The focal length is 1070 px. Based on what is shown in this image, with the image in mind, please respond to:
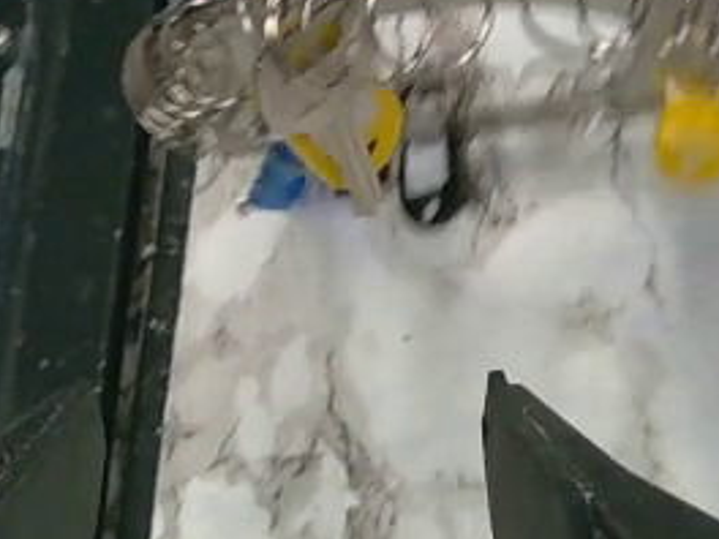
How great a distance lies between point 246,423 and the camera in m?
0.33

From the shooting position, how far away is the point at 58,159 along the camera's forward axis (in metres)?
0.41

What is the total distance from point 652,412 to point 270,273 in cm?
12.9

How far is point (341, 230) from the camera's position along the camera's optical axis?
335 mm

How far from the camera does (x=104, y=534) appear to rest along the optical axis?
35.4 centimetres

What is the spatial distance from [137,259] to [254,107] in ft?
0.64

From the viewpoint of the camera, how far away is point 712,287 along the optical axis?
10.83 inches

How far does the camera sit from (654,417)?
0.27 m

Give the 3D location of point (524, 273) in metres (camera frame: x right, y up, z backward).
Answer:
(0.046, -0.001, -0.301)

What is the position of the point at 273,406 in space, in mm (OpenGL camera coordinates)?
(-27, -42, -329)

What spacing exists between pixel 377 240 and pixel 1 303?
0.524ft

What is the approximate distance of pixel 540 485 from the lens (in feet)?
0.36

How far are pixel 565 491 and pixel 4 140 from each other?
36.2 centimetres

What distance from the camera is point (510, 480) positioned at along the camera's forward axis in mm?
129

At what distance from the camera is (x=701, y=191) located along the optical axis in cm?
28.3

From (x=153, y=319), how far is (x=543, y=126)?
0.489 feet

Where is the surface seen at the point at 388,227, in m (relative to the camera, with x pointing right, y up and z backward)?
(0.008, 0.013, -0.327)

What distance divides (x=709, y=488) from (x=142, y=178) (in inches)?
8.87
